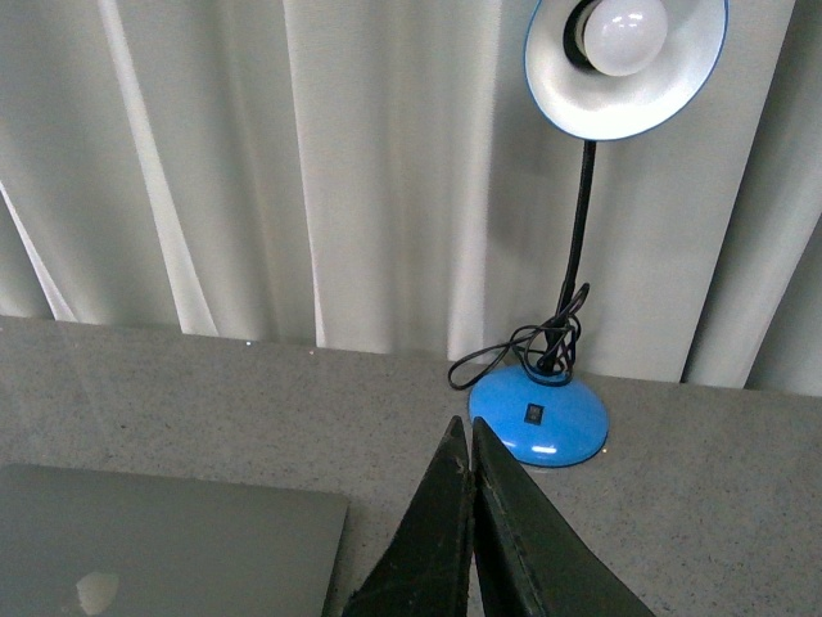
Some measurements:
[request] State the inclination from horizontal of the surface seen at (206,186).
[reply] 88 deg
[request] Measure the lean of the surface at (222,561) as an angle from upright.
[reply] 89 deg
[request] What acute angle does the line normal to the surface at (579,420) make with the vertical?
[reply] 22 deg
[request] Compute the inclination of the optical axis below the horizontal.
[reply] 31 deg
